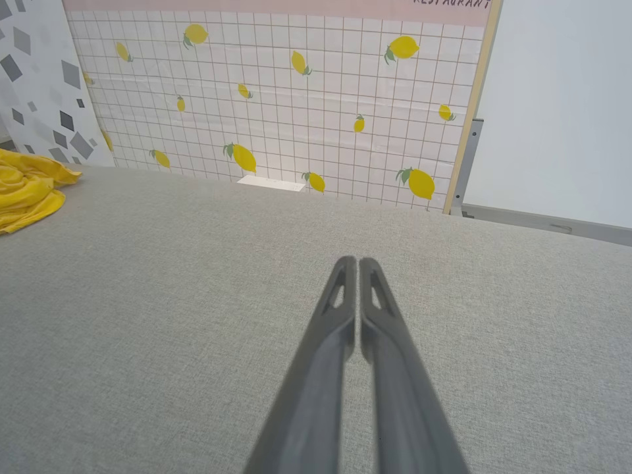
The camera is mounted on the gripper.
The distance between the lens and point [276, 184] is 107.3 cm.
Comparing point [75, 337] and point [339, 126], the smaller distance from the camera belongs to point [75, 337].
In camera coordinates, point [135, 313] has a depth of 31.4 cm.
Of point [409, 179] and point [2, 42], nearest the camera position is point [409, 179].
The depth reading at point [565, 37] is 77.3 cm.
